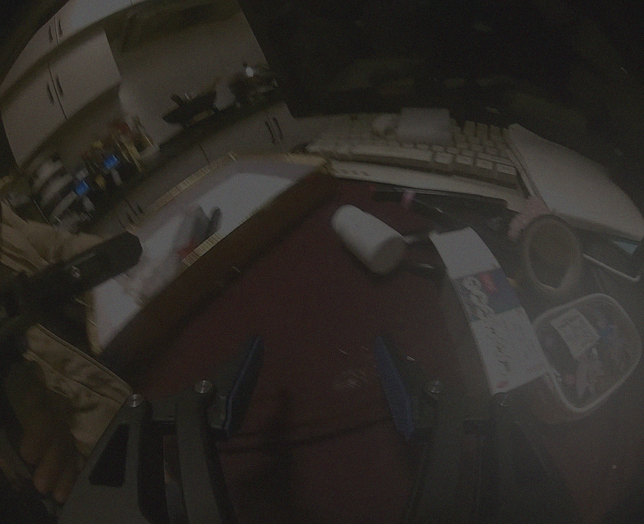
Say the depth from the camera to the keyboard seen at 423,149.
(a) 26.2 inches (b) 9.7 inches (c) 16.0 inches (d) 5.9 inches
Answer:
(b) 9.7 inches
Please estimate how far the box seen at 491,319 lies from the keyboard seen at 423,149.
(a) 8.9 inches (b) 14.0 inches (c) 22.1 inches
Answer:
(a) 8.9 inches
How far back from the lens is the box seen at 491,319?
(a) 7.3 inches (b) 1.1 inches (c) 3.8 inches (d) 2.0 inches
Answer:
(c) 3.8 inches
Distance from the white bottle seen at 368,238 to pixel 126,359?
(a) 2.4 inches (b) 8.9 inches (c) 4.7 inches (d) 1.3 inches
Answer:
(b) 8.9 inches
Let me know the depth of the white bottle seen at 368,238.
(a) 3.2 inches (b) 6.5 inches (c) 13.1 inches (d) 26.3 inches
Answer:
(b) 6.5 inches
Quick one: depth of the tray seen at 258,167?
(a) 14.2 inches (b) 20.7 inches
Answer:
(a) 14.2 inches
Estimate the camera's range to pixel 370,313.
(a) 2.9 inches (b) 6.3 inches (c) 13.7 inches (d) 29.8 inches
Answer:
(b) 6.3 inches
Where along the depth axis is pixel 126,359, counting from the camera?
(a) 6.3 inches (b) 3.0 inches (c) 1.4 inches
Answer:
(a) 6.3 inches
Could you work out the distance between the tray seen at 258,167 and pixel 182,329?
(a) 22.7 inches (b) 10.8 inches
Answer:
(b) 10.8 inches
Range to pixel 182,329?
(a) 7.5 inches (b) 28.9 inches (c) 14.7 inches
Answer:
(a) 7.5 inches
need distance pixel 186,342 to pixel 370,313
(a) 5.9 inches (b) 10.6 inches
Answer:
(a) 5.9 inches
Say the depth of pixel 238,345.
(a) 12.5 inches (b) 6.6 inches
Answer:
(b) 6.6 inches
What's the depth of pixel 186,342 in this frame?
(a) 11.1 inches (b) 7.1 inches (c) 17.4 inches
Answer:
(b) 7.1 inches
